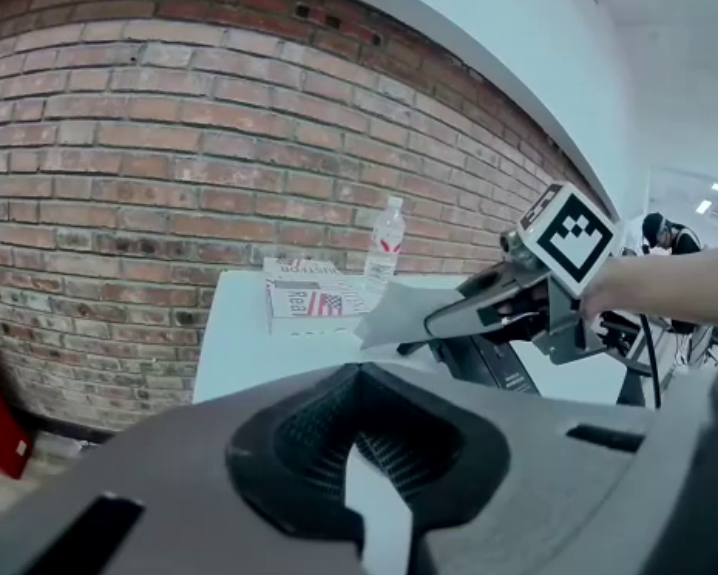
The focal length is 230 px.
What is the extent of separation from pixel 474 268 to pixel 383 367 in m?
0.90

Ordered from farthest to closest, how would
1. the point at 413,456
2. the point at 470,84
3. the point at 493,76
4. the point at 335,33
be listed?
the point at 470,84 → the point at 493,76 → the point at 335,33 → the point at 413,456

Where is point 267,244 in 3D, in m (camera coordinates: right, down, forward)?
(-0.214, -0.096, 0.518)

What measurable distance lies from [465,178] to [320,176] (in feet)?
1.61

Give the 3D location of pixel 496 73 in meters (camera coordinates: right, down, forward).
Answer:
(0.419, -0.615, 0.457)

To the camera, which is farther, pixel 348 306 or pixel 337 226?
pixel 337 226

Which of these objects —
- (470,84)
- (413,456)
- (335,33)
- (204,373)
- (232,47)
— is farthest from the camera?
(470,84)

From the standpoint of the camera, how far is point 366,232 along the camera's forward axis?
24.11 inches

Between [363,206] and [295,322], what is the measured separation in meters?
0.37

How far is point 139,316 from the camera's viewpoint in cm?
45.3

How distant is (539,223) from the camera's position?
0.15 metres

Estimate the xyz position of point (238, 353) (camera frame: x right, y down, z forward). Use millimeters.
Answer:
(-158, 91, 289)

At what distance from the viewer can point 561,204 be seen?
141 mm

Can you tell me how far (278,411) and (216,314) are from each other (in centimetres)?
34.6

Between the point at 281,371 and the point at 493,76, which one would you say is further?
the point at 493,76

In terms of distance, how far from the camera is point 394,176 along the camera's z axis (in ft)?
1.89

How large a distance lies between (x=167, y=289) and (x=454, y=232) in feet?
2.81

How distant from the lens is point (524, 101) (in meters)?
0.55

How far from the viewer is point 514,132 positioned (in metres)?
0.69

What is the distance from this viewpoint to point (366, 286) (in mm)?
565

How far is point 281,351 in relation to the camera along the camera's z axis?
31.5cm

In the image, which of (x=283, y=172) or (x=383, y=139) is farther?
(x=383, y=139)

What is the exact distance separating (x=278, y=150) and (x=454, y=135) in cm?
52.9
